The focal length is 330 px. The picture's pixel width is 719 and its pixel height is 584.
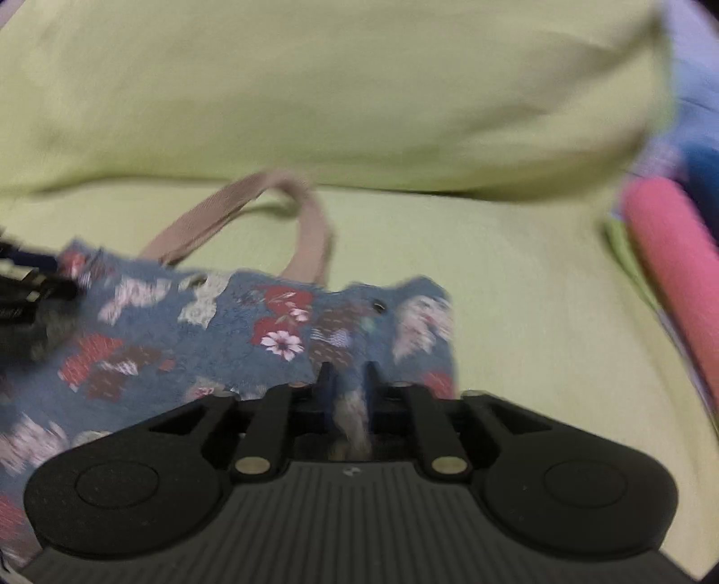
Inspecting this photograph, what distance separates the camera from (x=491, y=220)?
14.03 inches

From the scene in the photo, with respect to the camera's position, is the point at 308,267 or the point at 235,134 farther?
the point at 235,134

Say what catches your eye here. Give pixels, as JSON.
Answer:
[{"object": "pink roll", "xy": [670, 260]}]

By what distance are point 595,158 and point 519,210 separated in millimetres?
133

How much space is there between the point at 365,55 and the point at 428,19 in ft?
0.257

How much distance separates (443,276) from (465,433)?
7.97 inches

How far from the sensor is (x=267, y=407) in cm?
7.9

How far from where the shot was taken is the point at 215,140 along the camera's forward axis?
13.66 inches

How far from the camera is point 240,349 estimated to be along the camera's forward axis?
0.155 metres

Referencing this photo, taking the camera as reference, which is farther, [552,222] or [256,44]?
[552,222]

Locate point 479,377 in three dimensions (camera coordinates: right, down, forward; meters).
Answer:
(0.081, 0.058, 0.191)

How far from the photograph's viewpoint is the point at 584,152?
1.038 feet

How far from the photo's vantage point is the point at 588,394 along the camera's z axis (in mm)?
182

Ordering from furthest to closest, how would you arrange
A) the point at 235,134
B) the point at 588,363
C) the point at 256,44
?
the point at 235,134, the point at 256,44, the point at 588,363

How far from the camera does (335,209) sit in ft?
1.143

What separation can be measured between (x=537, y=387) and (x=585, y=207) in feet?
1.037

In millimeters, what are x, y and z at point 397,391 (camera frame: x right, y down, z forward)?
(13, 31, 92)

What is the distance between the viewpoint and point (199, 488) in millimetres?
46
